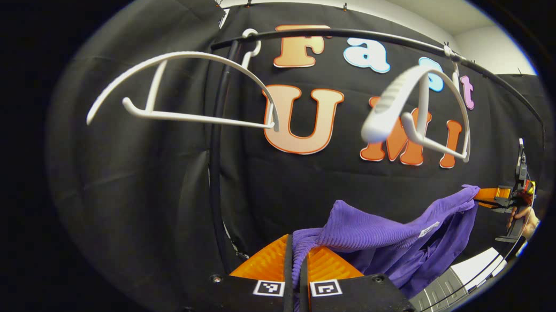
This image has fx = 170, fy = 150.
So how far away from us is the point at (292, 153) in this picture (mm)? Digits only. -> 681
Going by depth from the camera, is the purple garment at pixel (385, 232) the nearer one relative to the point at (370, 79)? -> yes
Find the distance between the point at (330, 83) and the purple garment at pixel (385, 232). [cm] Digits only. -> 64.8
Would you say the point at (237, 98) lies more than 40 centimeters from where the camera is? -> yes
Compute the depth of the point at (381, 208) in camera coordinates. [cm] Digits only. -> 67.6
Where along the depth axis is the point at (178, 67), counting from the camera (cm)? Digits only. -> 49.5
